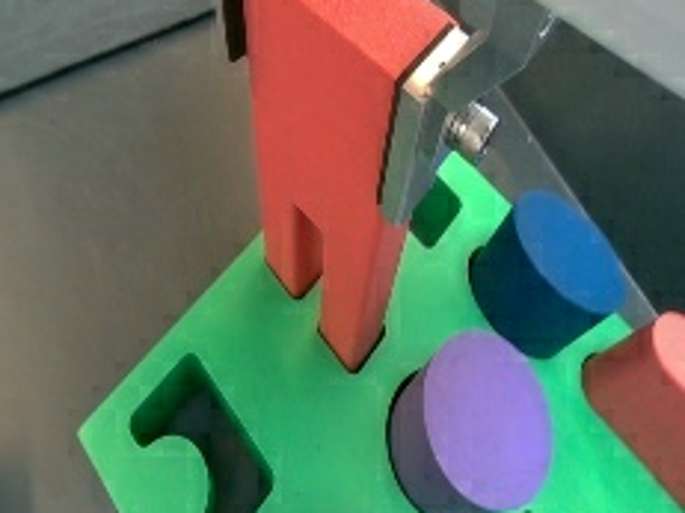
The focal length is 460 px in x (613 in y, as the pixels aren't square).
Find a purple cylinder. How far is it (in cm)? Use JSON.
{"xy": [470, 434], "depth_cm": 17.1}
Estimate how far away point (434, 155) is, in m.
0.120
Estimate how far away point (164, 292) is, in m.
0.288
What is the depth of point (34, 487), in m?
0.242
